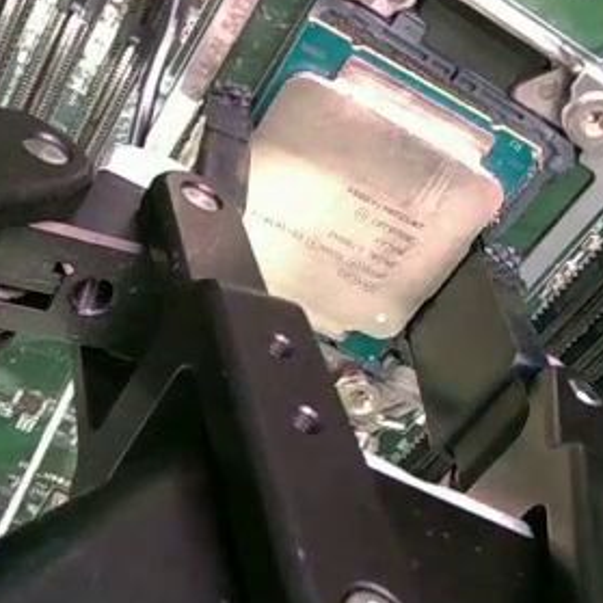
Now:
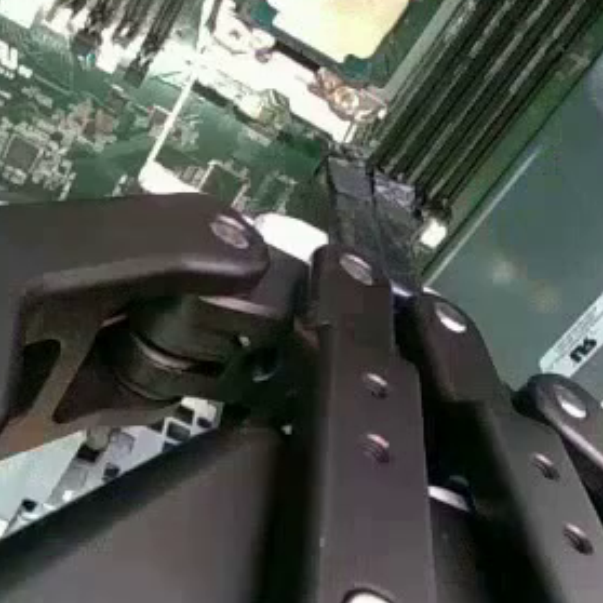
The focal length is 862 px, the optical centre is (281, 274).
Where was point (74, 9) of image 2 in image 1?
out of view
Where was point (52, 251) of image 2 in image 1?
on the gripper
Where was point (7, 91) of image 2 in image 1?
out of view
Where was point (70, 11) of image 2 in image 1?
out of view
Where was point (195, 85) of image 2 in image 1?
hidden
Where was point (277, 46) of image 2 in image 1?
hidden
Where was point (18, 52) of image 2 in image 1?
out of view
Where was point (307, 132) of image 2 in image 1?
hidden
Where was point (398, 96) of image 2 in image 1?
hidden
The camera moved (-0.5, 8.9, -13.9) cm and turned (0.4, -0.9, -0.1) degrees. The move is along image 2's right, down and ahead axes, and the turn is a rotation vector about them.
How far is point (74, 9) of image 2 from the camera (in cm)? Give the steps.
In image 1: out of view, so can't triangulate
Depth by eye ≈ 29.4 cm
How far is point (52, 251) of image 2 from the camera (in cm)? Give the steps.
In image 1: it moves with the camera, so can't triangulate
Depth by eye ≈ 9.2 cm
